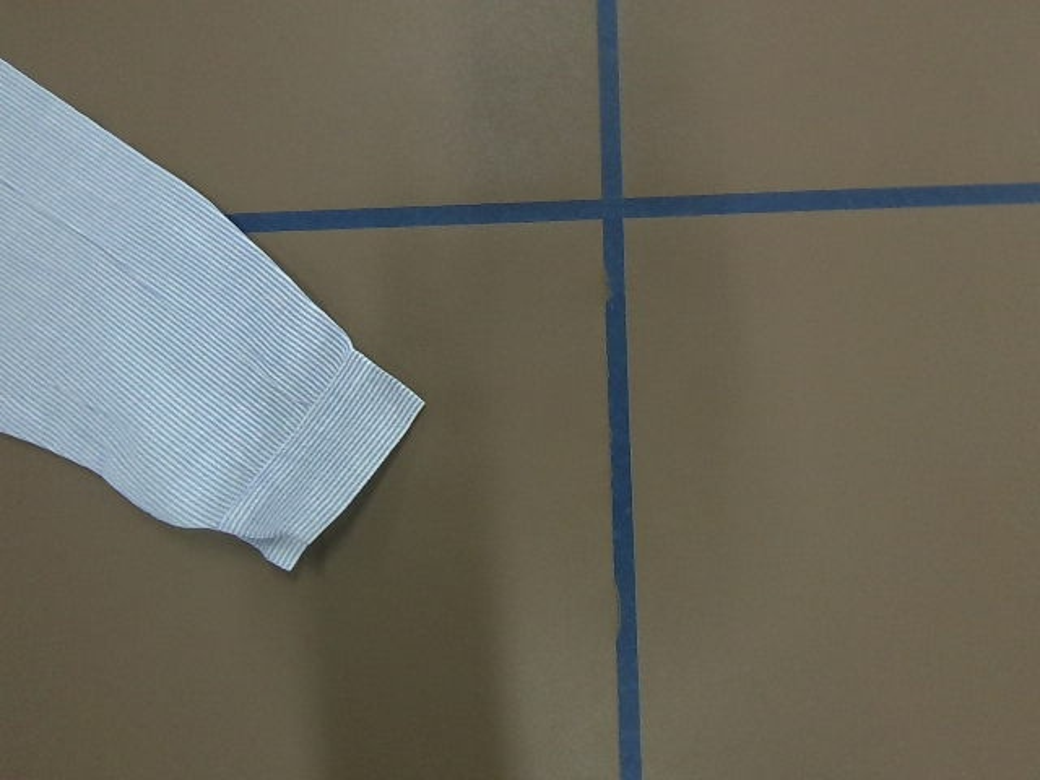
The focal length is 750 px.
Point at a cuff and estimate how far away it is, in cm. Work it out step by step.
Pixel: (359, 418)
Opposite edges: (258, 550), (389, 376)
Span in the image = sqrt((389 - 258)**2 + (550 - 376)**2) = 218 px
Actual span ~ 10.3 cm
Depth = focal length * actual span / span in the image = 750 * 10.3 / 218 = 35.4 cm
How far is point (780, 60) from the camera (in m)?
0.371
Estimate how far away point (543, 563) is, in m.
0.358
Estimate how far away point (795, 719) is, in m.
0.349
